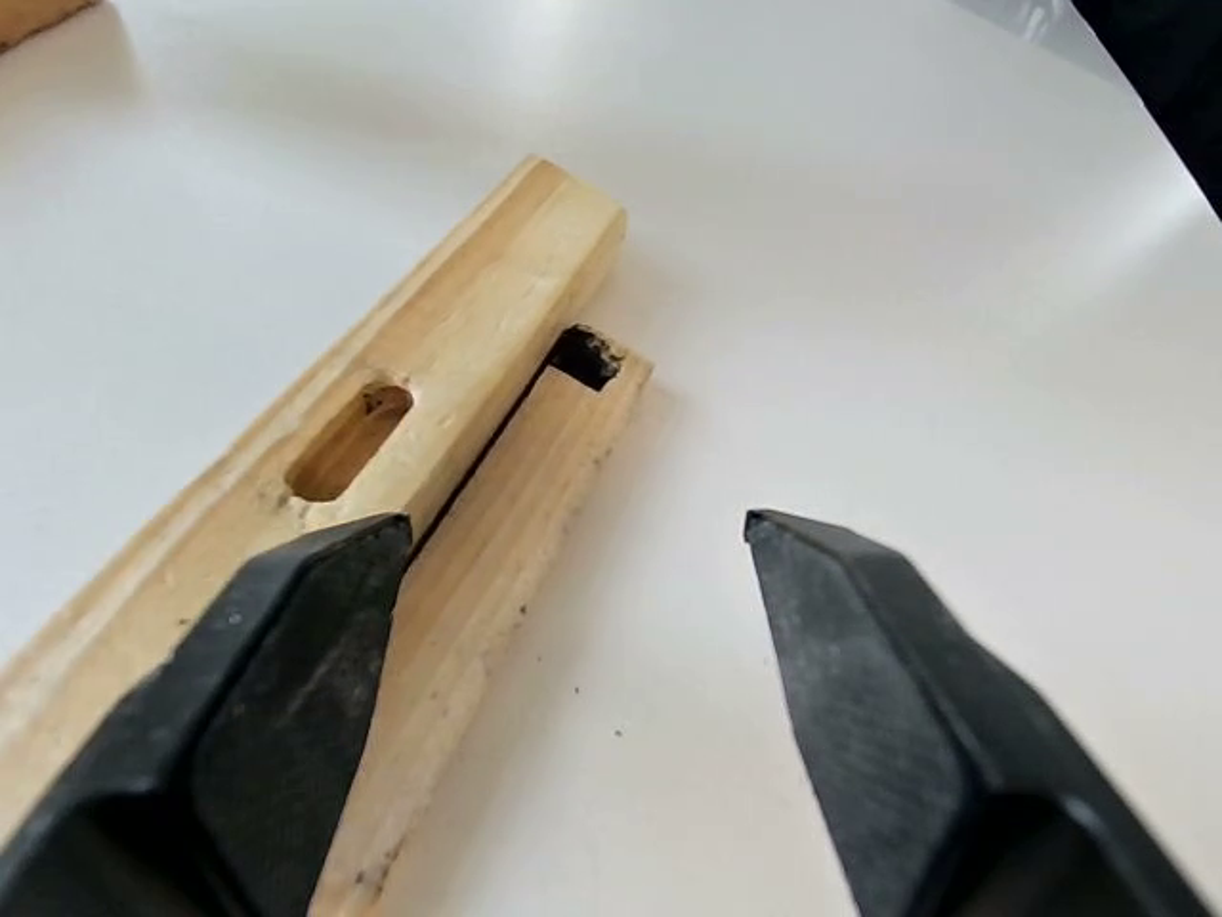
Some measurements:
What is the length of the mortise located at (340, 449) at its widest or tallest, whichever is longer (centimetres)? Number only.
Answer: 3.0
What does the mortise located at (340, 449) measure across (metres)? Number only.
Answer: 0.010
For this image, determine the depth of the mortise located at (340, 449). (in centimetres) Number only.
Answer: 11.8
